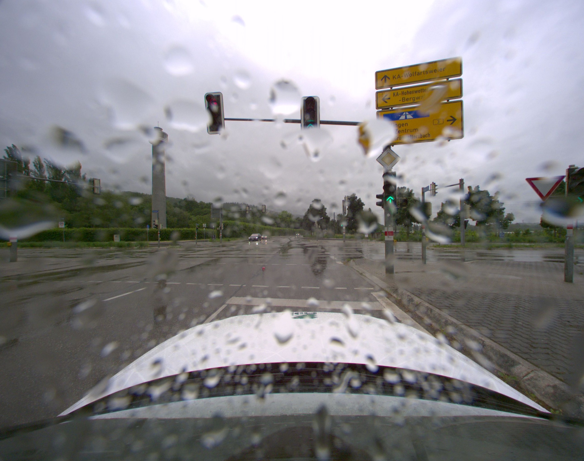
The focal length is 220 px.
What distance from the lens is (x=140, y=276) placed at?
305 inches

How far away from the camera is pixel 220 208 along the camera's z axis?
39166 millimetres

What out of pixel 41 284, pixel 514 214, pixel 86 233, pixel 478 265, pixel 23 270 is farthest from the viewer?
pixel 514 214

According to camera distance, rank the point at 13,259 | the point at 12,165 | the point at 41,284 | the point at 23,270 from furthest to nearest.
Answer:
1. the point at 13,259
2. the point at 12,165
3. the point at 23,270
4. the point at 41,284

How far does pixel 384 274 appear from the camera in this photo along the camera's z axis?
24.7 feet

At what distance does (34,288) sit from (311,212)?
48.6 m

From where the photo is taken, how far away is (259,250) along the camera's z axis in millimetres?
17861

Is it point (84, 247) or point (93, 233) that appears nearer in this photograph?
point (84, 247)

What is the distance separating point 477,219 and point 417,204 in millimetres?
9408

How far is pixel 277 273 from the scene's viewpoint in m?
7.85

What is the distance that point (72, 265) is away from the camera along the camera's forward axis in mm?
11686

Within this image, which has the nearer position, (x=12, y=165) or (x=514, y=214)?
(x=12, y=165)

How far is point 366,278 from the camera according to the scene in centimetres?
703

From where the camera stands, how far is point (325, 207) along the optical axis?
5457 cm

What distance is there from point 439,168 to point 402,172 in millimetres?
1169

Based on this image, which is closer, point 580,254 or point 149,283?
point 149,283

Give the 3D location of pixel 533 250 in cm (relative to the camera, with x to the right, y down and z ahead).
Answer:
(1698, 149, 1562)

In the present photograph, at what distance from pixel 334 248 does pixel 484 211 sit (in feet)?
100

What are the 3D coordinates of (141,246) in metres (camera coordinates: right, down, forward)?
(-18.51, 2.03, 26.15)

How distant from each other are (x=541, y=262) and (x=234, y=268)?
12.9 metres

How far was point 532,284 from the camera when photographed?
5965 mm

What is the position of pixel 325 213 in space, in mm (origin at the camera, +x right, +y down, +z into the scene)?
(7396, -3924, 54330)

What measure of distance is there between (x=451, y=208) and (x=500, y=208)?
10.2 m
